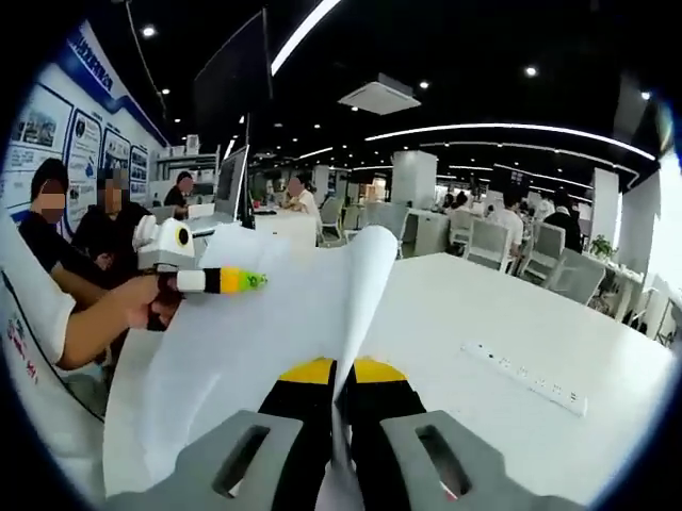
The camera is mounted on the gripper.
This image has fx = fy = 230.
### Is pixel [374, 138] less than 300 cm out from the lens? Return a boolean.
false

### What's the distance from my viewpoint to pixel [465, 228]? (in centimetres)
It's 308.0 cm away.

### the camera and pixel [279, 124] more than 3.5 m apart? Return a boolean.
true

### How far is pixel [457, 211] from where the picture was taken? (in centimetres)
Somewhere near 315.0 cm.

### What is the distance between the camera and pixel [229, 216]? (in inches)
Depth: 25.5 in.

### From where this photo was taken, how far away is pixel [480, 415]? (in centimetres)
Pixel [480, 415] sits about 19.3 cm away.

